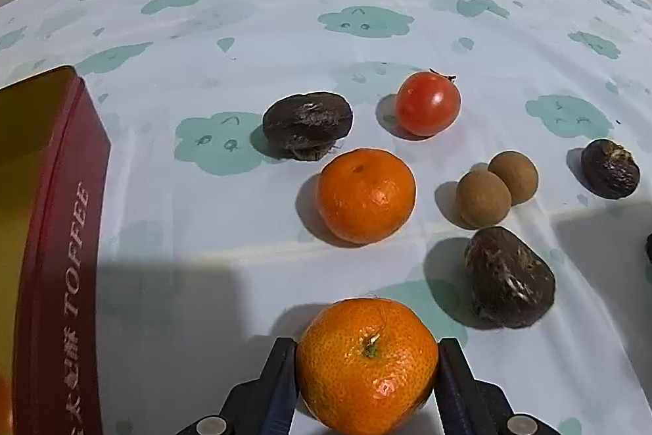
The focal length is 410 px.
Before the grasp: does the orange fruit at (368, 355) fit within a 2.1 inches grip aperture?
yes
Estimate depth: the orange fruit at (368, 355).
Along the camera's viewing axis, the orange fruit at (368, 355) is 3.9 inches out.
